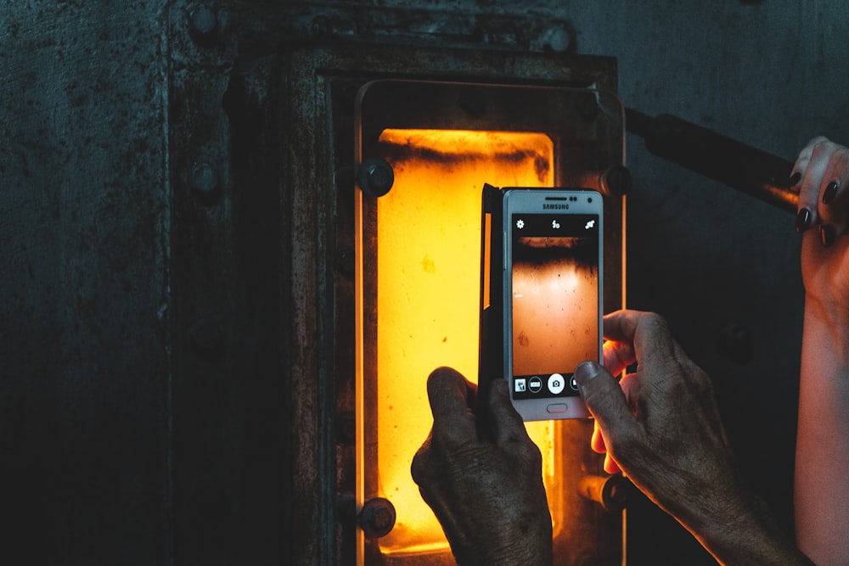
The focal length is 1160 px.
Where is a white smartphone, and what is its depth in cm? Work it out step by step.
Location: (551, 296)
Edges: (546, 418), (554, 189)
Size in the image = sqrt((554 - 546)**2 + (418 - 189)**2) = 229 px
Actual size ~ 15.1 cm
Distance from the camera = focal length * actual size / size in the image = 1160 * 15.1 / 229 = 76.5 cm
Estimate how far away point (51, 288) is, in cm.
84.2
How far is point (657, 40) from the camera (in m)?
0.92
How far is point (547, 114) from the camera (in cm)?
79.6
